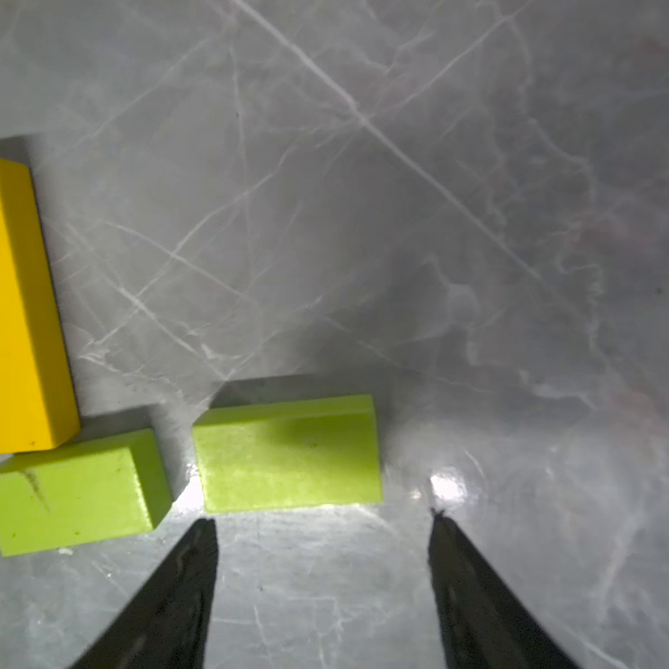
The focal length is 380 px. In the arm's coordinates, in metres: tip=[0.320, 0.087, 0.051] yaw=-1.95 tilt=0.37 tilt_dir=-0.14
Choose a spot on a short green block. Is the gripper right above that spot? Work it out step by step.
Short green block: pixel (293, 454)
Where the gripper would land: (320, 486)
Gap right in the image ≈ -0.009 m
Gap up in the image ≈ 0.010 m
Image right, in the arm's axes = (cos(yaw), sin(yaw)) = (cos(-1.95), sin(-1.95)) = (-0.370, -0.929)
Image up, in the arm's axes = (-sin(yaw), cos(yaw)) = (0.929, -0.370)
Move = gap right * image right + gap up * image up = -0.009 * (-0.370, -0.929) + 0.010 * (0.929, -0.370) = (0.013, 0.005) m
Goal = tip + move = (0.320, 0.087) + (0.013, 0.005) = (0.333, 0.092) m
Distance to move = sqrt(0.013^2 + 0.005^2) = 0.014 m
Lined up (within 0.02 m)? 0.014 < 0.02, so yes
